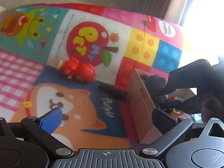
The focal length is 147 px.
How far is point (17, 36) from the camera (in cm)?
35.5
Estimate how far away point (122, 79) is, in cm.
43.2
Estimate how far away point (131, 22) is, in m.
0.45
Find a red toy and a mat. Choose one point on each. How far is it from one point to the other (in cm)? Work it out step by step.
Red toy: at (79, 70), depth: about 34.6 cm
Mat: at (7, 71), depth: about 29.0 cm
Offset in the image plane: about 16.8 cm
Depth offset = 34.6 - 29.0 = 5.6 cm
Straight-line distance = sqrt(offset in the image plane^2 + depth offset^2) = sqrt(16.8^2 + 5.6^2) = 17.7 cm
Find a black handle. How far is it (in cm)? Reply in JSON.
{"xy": [113, 90], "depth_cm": 35.9}
